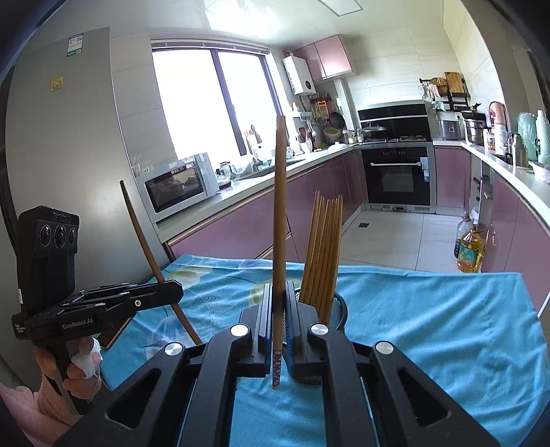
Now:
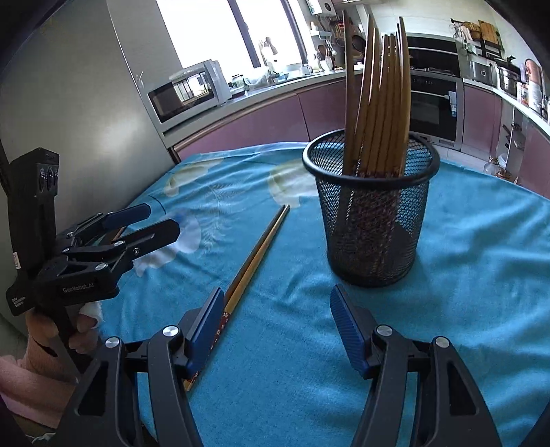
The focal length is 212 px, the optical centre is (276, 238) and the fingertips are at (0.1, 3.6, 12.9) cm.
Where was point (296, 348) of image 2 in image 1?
[266, 419]
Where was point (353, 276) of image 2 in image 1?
[301, 379]
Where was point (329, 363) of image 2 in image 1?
[285, 427]
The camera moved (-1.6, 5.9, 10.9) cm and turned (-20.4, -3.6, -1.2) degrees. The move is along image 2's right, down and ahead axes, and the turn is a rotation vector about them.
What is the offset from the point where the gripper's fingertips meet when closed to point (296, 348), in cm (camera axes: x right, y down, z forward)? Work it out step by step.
Match in image 1: (266, 419)
Lens distortion: too large to triangulate
Estimated depth ≈ 13.7 cm
Right of the camera ≈ 1.4 cm
Down from the camera ≈ 8.0 cm
Offset = (right, down, depth) - fingertips = (1.4, 8.0, 13.7) - (0.1, 3.6, 12.9) = (1.3, 4.4, 0.8) cm
Between the fingers? no
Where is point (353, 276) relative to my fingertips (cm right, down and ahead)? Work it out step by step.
Match in image 1: (301, 379)
Lens distortion: large, but it mostly cancels out here
With the camera's turn undone = (301, 379) rotated by (20.4, 3.6, 1.2) degrees = (308, 289)
Parallax in x = 308 - 353 = -45 px
Pixels from centre = 308 - 276 = 32 px
Depth = (focal length · move right - pixels from centre · move ahead) / parallax = (212 · (-1.6) - 32 · 10.9) / (-45) = (-339.2 - 348.8) / (-45) = -688 / (-45) = 15.3 cm
Right of the camera ≈ 5.9 cm
Down from the camera ≈ 3.0 cm
Offset = (right, down, depth) - fingertips = (5.9, 3.0, 15.3) - (0.1, 3.6, 12.9) = (5.8, -0.6, 2.4) cm
Between the fingers? no
